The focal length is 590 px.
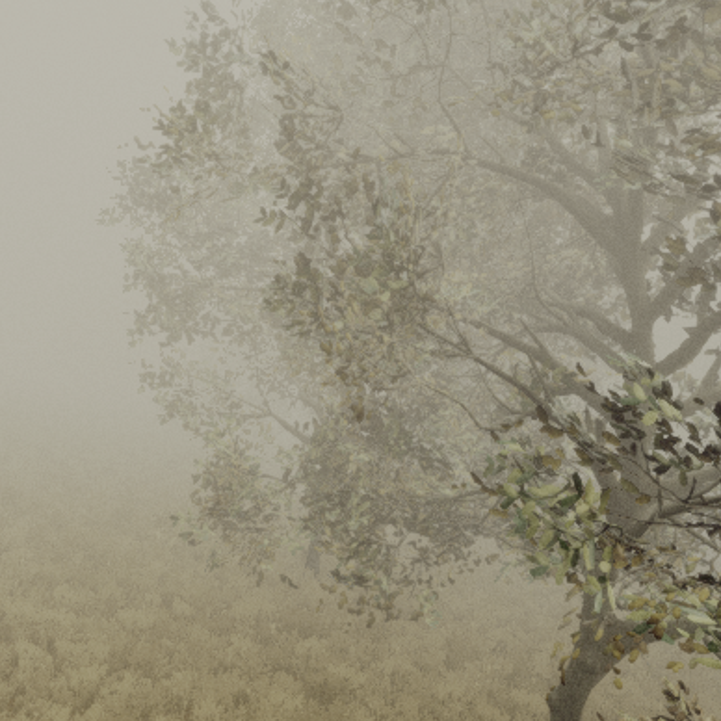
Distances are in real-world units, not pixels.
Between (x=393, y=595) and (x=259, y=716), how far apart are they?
3210mm

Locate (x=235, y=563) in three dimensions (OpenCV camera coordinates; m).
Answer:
(-3.08, 4.84, 14.67)

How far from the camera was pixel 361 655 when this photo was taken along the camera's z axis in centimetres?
1181

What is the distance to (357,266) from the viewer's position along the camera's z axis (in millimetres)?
7569

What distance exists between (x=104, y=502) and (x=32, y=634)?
899 centimetres

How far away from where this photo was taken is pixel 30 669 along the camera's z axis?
8.42 m

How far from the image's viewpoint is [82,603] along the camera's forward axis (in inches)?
442

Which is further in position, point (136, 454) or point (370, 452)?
point (136, 454)

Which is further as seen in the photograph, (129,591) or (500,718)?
(129,591)

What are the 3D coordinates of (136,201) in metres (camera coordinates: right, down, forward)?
(-5.37, -3.82, 13.58)

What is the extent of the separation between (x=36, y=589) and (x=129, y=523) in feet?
20.5

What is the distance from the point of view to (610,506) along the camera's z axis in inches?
345

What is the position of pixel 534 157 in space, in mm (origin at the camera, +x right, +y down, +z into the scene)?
(2811, -3357, 9659)

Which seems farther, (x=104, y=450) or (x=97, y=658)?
(x=104, y=450)

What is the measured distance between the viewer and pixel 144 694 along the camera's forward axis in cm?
858

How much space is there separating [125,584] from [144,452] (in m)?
20.3

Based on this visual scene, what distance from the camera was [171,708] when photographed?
347 inches

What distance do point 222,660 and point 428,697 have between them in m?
3.47

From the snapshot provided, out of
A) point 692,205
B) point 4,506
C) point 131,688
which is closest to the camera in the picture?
point 131,688

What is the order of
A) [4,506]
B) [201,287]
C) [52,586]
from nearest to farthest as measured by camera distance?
[52,586] → [201,287] → [4,506]
